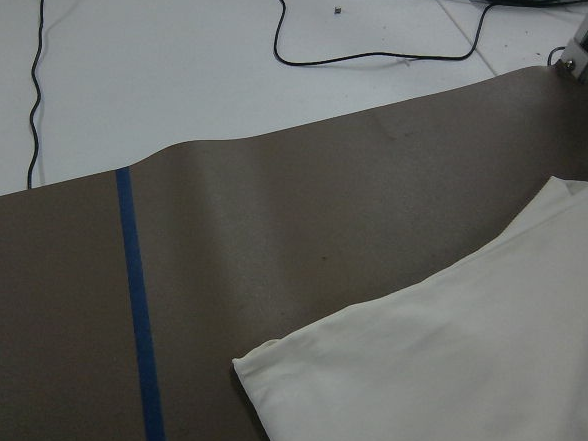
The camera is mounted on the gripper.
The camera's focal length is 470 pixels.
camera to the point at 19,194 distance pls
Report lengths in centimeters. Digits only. 33.1
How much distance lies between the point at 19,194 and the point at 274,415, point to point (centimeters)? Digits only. 23.8
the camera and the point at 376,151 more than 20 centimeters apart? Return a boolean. True
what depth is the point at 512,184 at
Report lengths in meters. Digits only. 0.332
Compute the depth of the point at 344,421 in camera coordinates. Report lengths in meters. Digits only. 0.251
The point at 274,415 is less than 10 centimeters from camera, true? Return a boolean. False
